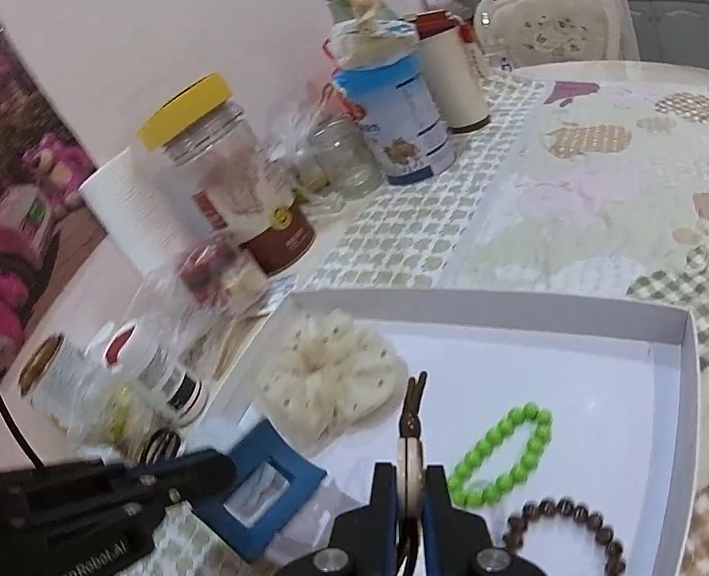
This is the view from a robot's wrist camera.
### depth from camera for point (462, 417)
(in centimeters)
It's about 25.0cm away.

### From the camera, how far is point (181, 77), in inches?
Maybe 21.7in.

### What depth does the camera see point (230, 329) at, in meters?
Estimated at 0.448m.

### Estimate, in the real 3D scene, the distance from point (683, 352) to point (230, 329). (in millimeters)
Estimated: 417mm.

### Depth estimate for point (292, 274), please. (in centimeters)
About 50.4cm from the camera.

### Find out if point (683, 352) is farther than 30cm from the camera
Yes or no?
No.

